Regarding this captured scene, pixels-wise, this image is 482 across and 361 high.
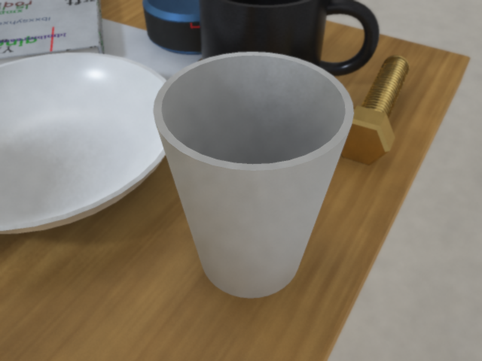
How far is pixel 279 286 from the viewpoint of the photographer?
216 mm

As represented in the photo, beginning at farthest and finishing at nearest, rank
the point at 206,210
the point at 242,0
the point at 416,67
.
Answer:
1. the point at 416,67
2. the point at 242,0
3. the point at 206,210

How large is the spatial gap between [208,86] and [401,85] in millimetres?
177

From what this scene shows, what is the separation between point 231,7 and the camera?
0.267m

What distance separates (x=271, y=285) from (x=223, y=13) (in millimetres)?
165

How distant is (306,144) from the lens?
20.2 cm

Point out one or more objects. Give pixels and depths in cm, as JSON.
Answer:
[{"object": "cup", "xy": [252, 126], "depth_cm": 21.2}, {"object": "bolt", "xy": [373, 124], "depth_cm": 26.1}]

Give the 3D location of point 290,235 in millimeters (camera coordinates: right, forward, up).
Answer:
(20, 178, -22)

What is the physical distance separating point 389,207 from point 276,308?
3.66 inches

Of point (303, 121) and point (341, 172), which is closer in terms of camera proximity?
point (303, 121)

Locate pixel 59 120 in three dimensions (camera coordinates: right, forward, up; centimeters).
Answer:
(-12.4, 30.7, 4.1)

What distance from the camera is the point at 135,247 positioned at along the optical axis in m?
0.238

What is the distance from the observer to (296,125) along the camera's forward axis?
203 mm

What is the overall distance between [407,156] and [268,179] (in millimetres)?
174

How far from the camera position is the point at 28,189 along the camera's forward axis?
0.855 feet

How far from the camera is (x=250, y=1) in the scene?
34.3cm

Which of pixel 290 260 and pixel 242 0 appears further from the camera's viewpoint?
pixel 242 0

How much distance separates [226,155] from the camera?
0.219 metres
